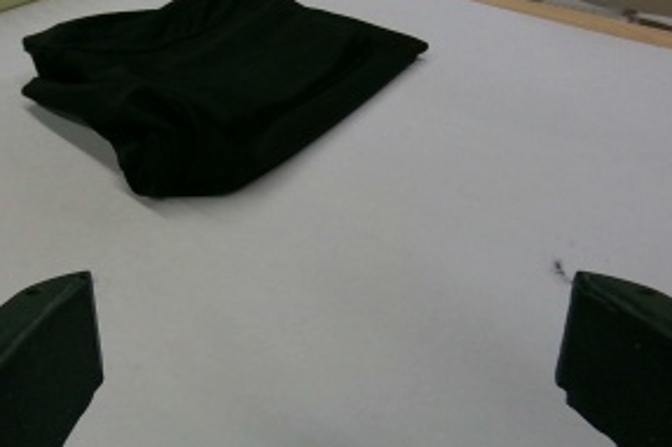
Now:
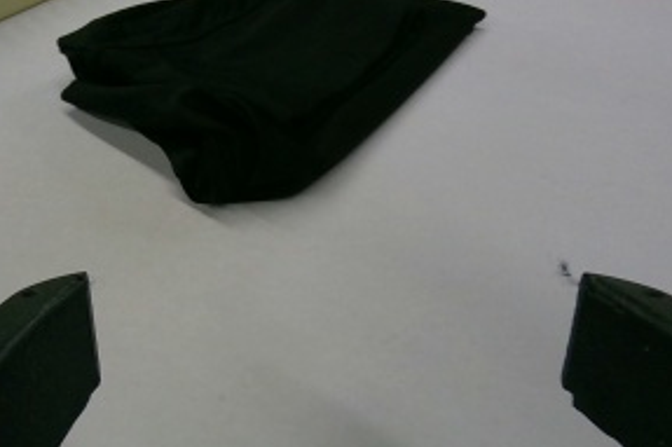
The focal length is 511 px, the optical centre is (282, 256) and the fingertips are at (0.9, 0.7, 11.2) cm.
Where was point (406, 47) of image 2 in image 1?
[351, 70]
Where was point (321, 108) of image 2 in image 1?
[264, 116]
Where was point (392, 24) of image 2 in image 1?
[338, 48]
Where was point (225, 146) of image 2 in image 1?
[166, 142]
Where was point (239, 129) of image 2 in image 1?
[180, 127]
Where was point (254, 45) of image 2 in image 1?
[210, 58]
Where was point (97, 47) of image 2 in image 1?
[59, 47]
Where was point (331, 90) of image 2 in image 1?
[275, 101]
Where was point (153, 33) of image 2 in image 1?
[116, 40]
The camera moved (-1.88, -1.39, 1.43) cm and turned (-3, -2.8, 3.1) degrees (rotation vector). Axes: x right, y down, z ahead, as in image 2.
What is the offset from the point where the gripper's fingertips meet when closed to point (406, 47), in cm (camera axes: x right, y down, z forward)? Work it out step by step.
In image 1: (351, 70)
Lens distortion: small
Without the rotation = (351, 70) rotated by (3, 2.8, -3.1) degrees = (367, 33)
Disparity in x = 367 - 406 = -39 px
Pixels from centre = 367 - 282 = 85 px
Depth = (focal length · move right - pixels from centre · move ahead) / disparity = (511 · (-1.88) - 85 · 1.43) / (-39) = (-960.68 - 121.55) / (-39) = -1082.23 / (-39) = 27.7 cm
Right of the camera = (x - centre x) · depth / focal length = (406 - 282) · 27.7 / 511 = 6.7 cm
Down from the camera = (y - centre y) · depth / focal length = (47 - 256) · 27.7 / 511 = -11.3 cm
Offset = (right, down, depth) - fingertips = (6.7, -11.3, 27.7) - (0.9, 0.7, 11.2) = (5.8, -12.0, 16.5) cm
Would the fingertips close on that exact spot? no
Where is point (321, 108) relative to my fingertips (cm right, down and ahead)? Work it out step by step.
In image 1: (264, 116)
Lens distortion: small
Without the rotation = (264, 116) rotated by (3, 2.8, -3.1) degrees = (280, 87)
Disparity in x = 280 - 321 = -41 px
Pixels from centre = 280 - 282 = -2 px
Depth = (focal length · move right - pixels from centre · move ahead) / disparity = (511 · (-1.88) - (-2) · 1.43) / (-41) = (-960.68 - (-2.86)) / (-41) = -957.82 / (-41) = 23.4 cm
Right of the camera = (x - centre x) · depth / focal length = (321 - 282) · 23.4 / 511 = 1.8 cm
Down from the camera = (y - centre y) · depth / focal length = (108 - 256) · 23.4 / 511 = -6.8 cm
Offset = (right, down, depth) - fingertips = (1.8, -6.8, 23.4) - (0.9, 0.7, 11.2) = (0.9, -7.5, 12.2) cm
Would the fingertips close on that exact spot? no
